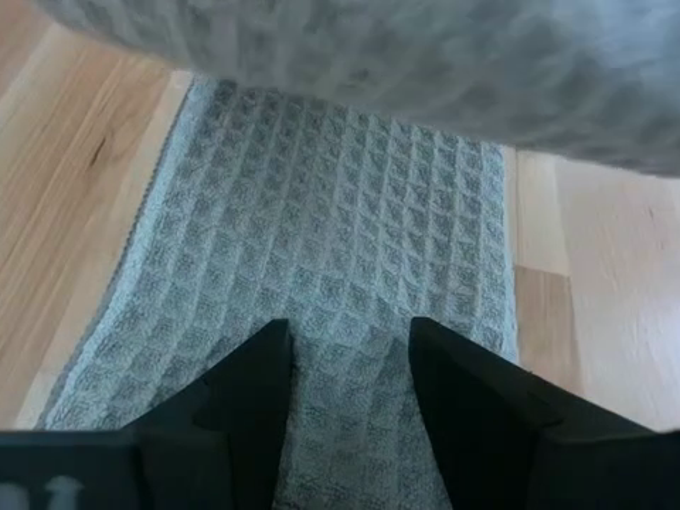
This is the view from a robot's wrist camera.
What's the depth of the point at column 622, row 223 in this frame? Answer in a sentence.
From the lens, the point at column 622, row 223 is about 14.7 cm away.
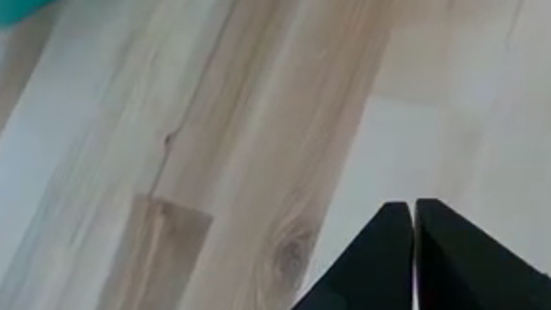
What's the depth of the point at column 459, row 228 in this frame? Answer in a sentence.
From the lens, the point at column 459, row 228 is about 9.0 cm away.
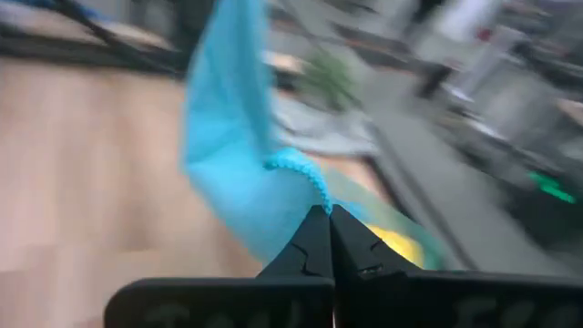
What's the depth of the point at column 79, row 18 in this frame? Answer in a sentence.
From the lens, the point at column 79, row 18 is about 51.7 cm away.
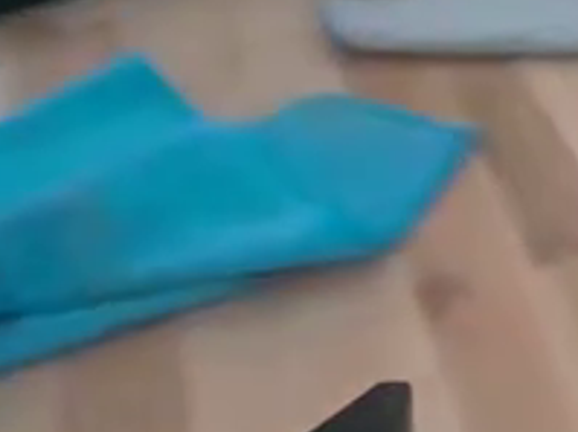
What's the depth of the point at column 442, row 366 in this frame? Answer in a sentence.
From the lens, the point at column 442, row 366 is about 31.8 cm away.
